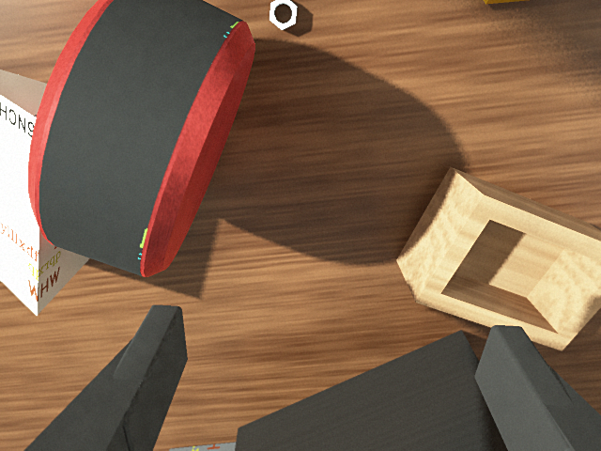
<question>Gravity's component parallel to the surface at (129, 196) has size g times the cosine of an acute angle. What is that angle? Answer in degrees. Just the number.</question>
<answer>86</answer>
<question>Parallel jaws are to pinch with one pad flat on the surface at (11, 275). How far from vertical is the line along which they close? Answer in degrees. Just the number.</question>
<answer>33</answer>
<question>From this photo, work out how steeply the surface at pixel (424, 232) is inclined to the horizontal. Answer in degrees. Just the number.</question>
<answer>90</answer>
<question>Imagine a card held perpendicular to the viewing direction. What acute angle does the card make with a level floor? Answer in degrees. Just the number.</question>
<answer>26</answer>
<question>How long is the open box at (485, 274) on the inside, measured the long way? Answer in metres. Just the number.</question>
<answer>0.06</answer>
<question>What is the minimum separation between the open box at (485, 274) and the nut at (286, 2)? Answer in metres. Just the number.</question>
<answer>0.09</answer>
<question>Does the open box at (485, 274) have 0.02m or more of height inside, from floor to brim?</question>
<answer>Yes</answer>
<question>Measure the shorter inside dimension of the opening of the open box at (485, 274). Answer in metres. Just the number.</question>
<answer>0.04</answer>
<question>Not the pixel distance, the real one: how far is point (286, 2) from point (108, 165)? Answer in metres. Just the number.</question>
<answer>0.10</answer>
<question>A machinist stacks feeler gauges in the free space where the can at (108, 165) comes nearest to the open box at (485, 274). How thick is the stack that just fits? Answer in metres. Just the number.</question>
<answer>0.10</answer>
